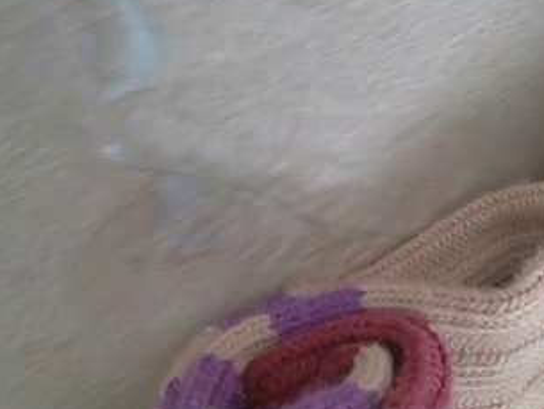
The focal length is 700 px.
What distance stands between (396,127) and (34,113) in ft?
0.15

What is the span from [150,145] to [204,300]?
0.02m

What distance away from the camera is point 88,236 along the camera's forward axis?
0.08 metres

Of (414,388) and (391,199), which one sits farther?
(391,199)

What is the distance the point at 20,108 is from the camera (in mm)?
78

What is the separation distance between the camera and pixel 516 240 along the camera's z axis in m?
0.10

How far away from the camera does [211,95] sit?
8.6 cm

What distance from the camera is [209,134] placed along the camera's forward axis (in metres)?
0.09

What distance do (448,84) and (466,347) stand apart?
36 mm

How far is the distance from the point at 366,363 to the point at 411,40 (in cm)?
4.3

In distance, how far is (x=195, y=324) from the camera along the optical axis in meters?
0.09

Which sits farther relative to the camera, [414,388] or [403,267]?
[403,267]

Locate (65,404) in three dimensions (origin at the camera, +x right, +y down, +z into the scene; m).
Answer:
(-0.027, 0.026, 0.088)

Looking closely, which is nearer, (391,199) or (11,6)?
(11,6)

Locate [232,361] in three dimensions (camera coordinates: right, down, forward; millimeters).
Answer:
(-5, 19, 84)

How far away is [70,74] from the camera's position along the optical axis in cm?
7.9

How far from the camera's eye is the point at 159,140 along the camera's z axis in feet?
0.28

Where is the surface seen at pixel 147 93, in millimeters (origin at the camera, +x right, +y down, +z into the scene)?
(-14, -13, 83)

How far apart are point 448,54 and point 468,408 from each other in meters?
0.05

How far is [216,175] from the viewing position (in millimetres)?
88
